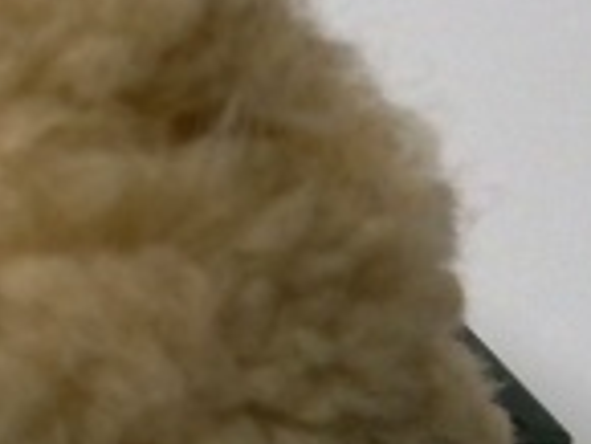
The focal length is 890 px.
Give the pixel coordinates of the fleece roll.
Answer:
(91, 283)

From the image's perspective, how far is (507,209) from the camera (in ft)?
0.70

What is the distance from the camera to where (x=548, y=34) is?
0.815ft

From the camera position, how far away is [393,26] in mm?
248

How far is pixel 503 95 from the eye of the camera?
235mm

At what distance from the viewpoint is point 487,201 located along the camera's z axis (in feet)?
0.70

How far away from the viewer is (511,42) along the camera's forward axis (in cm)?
24.6

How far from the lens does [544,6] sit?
254mm

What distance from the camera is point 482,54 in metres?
0.24
